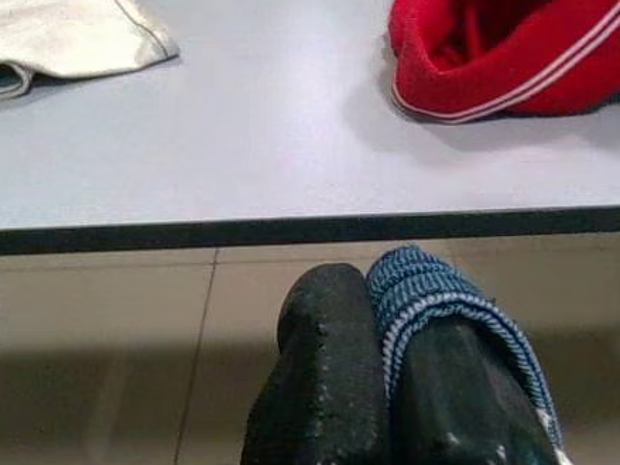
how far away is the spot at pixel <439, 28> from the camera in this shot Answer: 347 mm
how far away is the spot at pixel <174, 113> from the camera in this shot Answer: 333 mm
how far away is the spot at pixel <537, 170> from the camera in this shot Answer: 279 mm
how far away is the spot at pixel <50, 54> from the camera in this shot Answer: 366 mm
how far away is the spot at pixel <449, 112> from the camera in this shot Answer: 321 mm
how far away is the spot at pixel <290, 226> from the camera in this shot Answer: 263 mm
